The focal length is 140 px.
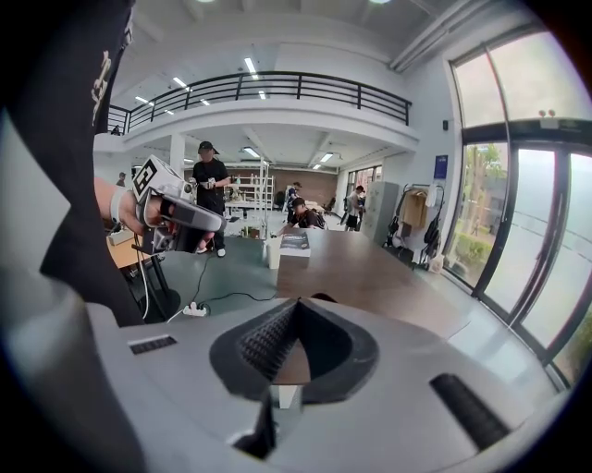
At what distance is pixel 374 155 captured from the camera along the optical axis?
399.3 centimetres

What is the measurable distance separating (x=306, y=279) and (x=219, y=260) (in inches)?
78.59

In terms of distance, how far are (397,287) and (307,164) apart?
5663mm

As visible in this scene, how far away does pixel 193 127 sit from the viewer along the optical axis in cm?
215.9

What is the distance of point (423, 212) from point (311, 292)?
3041 millimetres

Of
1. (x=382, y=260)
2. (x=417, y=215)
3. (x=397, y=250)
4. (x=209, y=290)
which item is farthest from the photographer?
(x=397, y=250)

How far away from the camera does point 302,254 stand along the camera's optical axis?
0.805 m

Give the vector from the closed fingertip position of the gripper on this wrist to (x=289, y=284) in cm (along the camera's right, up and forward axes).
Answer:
(-2.8, -16.8, 45.9)

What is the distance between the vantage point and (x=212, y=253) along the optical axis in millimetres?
2242

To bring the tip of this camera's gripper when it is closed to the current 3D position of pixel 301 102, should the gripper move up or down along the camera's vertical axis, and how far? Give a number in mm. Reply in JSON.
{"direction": "up", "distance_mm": 2447}

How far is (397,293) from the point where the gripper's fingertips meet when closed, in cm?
65.7

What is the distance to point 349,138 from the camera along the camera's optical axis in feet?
10.676

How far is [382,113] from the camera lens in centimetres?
231.6

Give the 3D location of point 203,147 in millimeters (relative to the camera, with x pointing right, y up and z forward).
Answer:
(-1320, 1170, 1539)

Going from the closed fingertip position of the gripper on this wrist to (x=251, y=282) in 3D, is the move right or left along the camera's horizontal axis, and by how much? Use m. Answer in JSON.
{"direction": "left", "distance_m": 0.601}

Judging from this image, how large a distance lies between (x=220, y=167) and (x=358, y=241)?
6.764ft

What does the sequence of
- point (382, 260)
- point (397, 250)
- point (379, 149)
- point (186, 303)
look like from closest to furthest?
point (382, 260) → point (186, 303) → point (397, 250) → point (379, 149)

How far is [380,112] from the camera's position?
7.583ft

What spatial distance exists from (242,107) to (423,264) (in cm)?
450.7

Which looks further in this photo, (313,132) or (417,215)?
(313,132)

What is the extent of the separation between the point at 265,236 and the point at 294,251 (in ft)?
8.326

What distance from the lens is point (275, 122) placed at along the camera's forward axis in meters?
2.206

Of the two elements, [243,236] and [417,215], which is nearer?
[417,215]

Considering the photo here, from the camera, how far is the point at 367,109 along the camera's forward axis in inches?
91.08

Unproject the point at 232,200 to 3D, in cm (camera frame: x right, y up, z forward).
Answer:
(-157.8, 76.2, 312.9)

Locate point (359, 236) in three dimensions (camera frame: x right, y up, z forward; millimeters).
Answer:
(598, -43, 1306)
